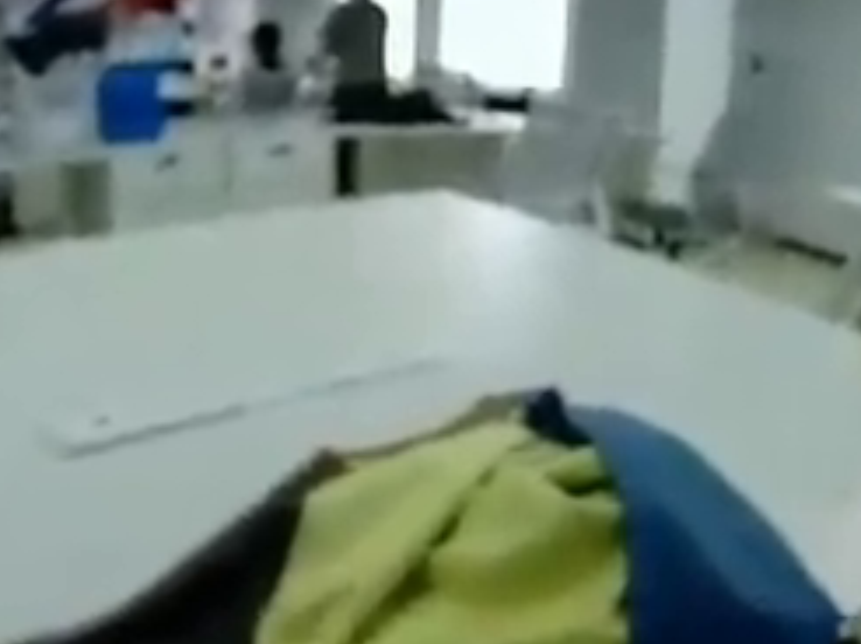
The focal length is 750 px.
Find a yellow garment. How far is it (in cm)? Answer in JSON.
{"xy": [439, 624], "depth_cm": 31.1}
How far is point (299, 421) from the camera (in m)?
0.485
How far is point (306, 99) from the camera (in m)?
4.335
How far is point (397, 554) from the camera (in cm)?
33.0
